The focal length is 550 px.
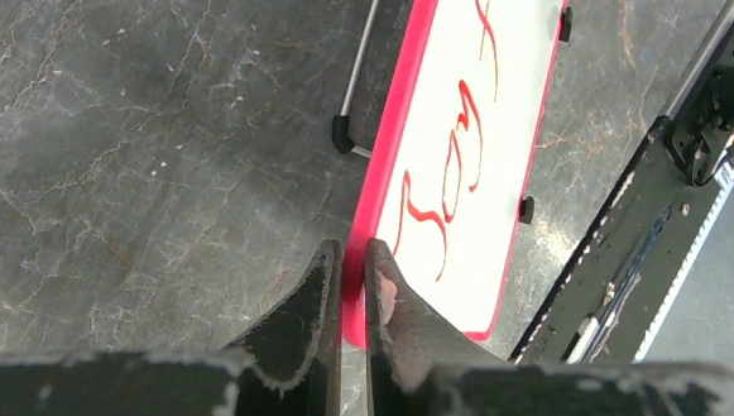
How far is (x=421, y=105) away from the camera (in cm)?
16.0

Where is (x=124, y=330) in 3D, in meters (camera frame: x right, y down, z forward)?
(-0.134, 0.068, 0.302)

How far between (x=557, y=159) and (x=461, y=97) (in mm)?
286

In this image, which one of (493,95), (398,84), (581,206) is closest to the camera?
(398,84)

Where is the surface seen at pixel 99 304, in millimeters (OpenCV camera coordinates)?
(-145, 52, 296)

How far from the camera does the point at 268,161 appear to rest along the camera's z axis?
0.340 m

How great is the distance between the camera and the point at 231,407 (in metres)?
0.033

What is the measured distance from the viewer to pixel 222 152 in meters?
0.326

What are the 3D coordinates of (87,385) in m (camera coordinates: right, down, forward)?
(-0.017, 0.011, 0.033)

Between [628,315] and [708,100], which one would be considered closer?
[628,315]

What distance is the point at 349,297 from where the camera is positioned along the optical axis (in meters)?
0.112

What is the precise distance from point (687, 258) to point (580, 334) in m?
0.164

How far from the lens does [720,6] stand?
1.903 feet

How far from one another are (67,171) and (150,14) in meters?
0.099

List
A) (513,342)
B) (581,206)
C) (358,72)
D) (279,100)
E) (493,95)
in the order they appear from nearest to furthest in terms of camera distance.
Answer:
(493,95), (279,100), (358,72), (513,342), (581,206)

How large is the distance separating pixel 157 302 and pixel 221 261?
42 mm

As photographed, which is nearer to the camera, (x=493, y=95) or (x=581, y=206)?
(x=493, y=95)

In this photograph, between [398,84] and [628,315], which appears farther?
[628,315]

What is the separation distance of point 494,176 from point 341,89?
0.124 m

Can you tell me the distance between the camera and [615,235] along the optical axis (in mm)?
496

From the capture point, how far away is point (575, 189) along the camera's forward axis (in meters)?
0.472

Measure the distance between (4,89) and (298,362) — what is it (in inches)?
10.96

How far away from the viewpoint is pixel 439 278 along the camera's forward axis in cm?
22.8
